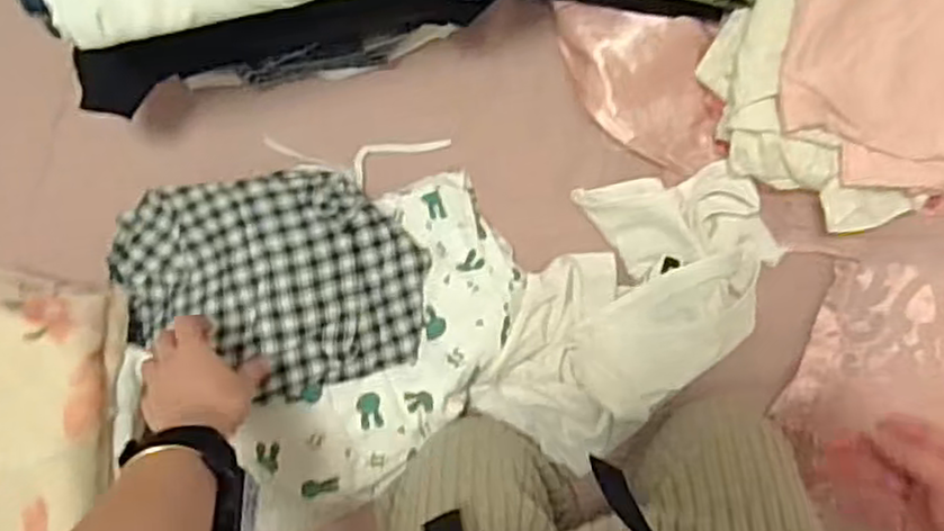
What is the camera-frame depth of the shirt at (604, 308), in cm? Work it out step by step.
Opposite edges: (723, 162), (566, 470)
True size across the line of sight ≈ 32.9 cm
Size in the image = sqrt((723 - 566)^2 + (470 - 162)^2) = 346 px
Focal length ≈ 810 px
Depth = focal length * true size / size in the image = 810 * 32.9 / 346 = 77.0 cm
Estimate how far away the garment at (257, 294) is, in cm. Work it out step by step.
Opposite edges: (107, 273), (428, 273)
True size across the line of sight ≈ 28.7 cm
Size in the image = 428 - 107 = 321 px
Depth = focal length * true size / size in the image = 810 * 28.7 / 321 = 72.4 cm
